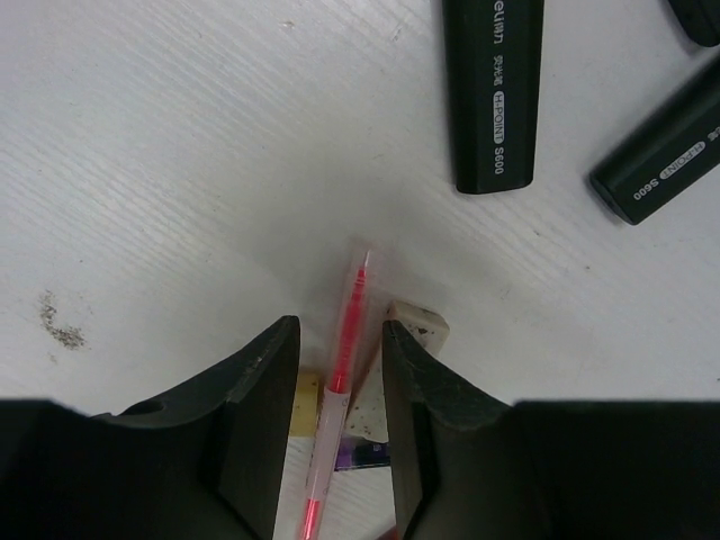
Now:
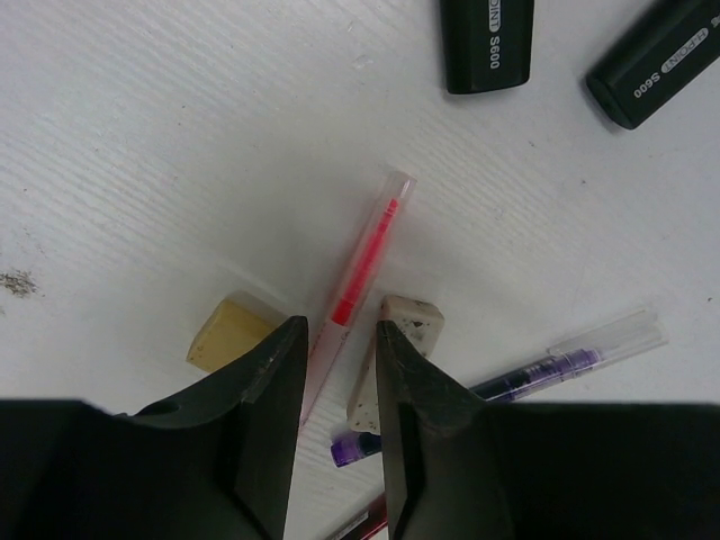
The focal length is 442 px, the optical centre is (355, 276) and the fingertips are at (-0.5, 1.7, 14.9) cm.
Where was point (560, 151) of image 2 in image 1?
[565, 239]
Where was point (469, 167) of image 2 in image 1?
[477, 252]
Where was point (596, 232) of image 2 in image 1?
[600, 313]
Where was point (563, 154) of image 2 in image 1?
[567, 242]
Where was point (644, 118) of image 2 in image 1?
[644, 217]
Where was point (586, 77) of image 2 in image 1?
[590, 175]
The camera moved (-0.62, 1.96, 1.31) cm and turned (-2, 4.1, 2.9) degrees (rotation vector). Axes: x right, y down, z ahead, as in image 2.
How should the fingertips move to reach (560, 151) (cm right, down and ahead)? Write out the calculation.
Match in image 1: (565, 239)
Lens distortion: small
Without the rotation = (565, 239) rotated by (2, -4.1, -2.9) degrees = (526, 215)
Shift in y = 215 − 151 = 64 px
Pixels from centre = 215 − 276 = -61 px
Depth = (focal length × move down − pixels from centre × move ahead) / shift = (442 × 1.96 − (-61) × 1.31) / 64 = (866.32 − (-79.91)) / 64 = 946.23 / 64 = 14.8 cm
Right of the camera = (x − centre x) × depth / focal length = (560 − 355) × 14.8 / 442 = 6.9 cm
Down from the camera = (y − centre y) × depth / focal length = (151 − 276) × 14.8 / 442 = -4.2 cm
From the fingertips = (right, down, depth) − fingertips = (6.9, -4.2, 14.8) − (-0.5, 1.7, 14.9) = (7.4, -5.9, -0.1) cm
If I closed now, would that point be between the fingertips? no
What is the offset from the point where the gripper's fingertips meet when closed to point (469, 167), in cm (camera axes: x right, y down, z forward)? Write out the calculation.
Match in image 1: (477, 252)
Lens distortion: small
Without the rotation = (477, 252) rotated by (2, -4.1, -2.9) degrees = (442, 232)
Shift in y = 232 − 167 = 65 px
Pixels from centre = 232 − 276 = -44 px
Depth = (focal length × move down − pixels from centre × move ahead) / shift = (442 × 1.96 − (-44) × 1.31) / 65 = (866.32 − (-57.64)) / 65 = 923.96 / 65 = 14.2 cm
Right of the camera = (x − centre x) × depth / focal length = (469 − 355) × 14.2 / 442 = 3.7 cm
Down from the camera = (y − centre y) × depth / focal length = (167 − 276) × 14.2 / 442 = -3.5 cm
From the fingertips = (right, down, depth) − fingertips = (3.7, -3.5, 14.2) − (-0.5, 1.7, 14.9) = (4.2, -5.2, -0.7) cm
If I closed now, would that point be between the fingertips? no
